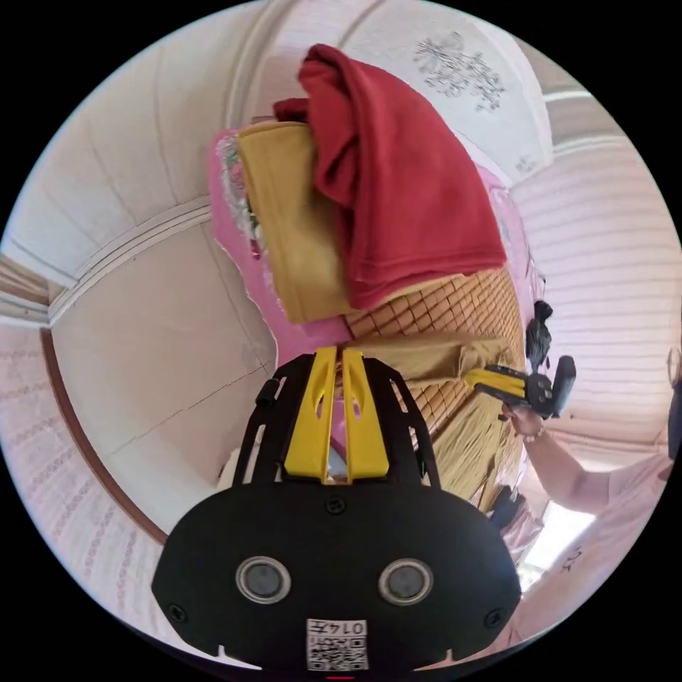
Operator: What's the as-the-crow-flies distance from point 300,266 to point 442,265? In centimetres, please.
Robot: Approx. 14.3 cm
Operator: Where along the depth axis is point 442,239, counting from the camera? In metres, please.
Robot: Approx. 0.166 m
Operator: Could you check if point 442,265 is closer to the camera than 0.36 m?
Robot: Yep
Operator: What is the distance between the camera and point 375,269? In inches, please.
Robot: Approx. 5.8 in
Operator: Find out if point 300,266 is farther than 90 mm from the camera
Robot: Yep
